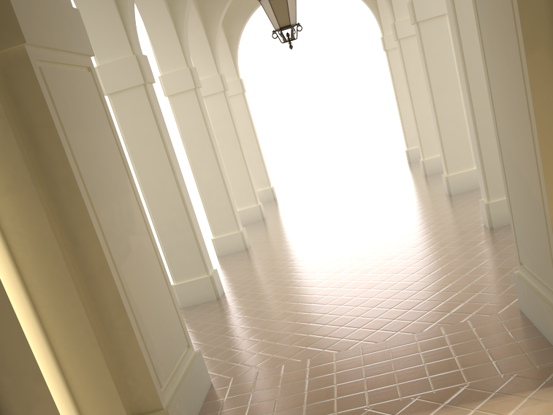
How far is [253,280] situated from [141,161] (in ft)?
9.09

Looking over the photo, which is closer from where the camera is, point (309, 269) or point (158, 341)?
point (158, 341)

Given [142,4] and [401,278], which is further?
[142,4]

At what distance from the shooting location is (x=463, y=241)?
1001 cm

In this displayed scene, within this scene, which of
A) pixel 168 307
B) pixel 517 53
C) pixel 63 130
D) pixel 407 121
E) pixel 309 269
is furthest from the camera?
pixel 407 121

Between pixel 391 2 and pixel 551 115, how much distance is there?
13.1 metres

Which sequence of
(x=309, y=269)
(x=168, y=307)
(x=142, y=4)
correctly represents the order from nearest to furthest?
(x=168, y=307) < (x=309, y=269) < (x=142, y=4)

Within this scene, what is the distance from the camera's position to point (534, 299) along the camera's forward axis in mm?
5933

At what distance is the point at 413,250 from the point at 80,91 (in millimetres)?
6037

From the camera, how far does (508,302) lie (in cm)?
692

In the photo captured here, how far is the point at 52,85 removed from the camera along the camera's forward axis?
5.49 m

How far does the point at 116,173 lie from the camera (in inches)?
249

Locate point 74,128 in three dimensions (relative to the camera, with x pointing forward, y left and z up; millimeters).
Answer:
(5674, 1684, 640)

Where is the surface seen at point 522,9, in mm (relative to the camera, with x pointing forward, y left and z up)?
(4886, -1795, 1418)

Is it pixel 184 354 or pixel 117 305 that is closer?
pixel 117 305

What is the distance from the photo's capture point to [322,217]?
52.4 feet

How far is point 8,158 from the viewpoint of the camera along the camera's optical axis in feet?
17.3

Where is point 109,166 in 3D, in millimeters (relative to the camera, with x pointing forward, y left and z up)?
(6196, 1540, 356)

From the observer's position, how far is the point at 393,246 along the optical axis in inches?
432

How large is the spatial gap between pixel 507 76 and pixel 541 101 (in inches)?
25.4

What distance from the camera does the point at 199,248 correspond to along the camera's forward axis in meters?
10.8

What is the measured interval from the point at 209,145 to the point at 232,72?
7876mm

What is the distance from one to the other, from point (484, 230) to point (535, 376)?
17.8 ft
